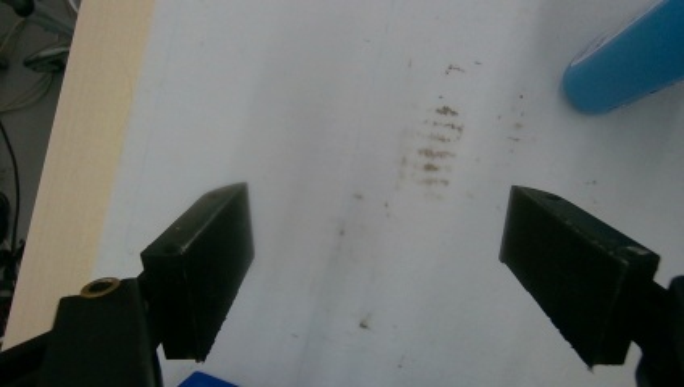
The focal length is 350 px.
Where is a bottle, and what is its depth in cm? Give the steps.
Position in the image: (620, 65)
Edge pixels: (617, 32), (644, 94)
Size in pixels = √((644 − 617)² + (94 − 32)²) = 68 px
Physical size ≈ 4.0 cm
Distance = focal length × physical size ÷ size in pixels = 350 × 4.0 ÷ 68 = 20.6 cm
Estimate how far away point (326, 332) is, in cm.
28.1
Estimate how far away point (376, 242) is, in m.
0.276
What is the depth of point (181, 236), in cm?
7.1
